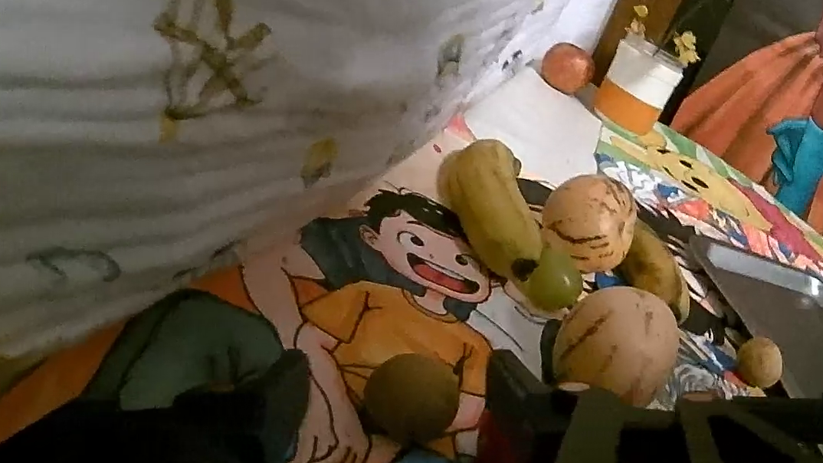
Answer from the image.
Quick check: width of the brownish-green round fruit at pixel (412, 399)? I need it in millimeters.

about 29mm

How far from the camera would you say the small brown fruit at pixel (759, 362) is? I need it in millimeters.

about 256mm

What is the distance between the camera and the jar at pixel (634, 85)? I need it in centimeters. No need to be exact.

about 58cm

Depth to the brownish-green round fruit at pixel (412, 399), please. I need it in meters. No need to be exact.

about 0.16m

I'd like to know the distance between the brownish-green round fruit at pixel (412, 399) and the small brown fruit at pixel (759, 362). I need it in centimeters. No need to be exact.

about 22cm

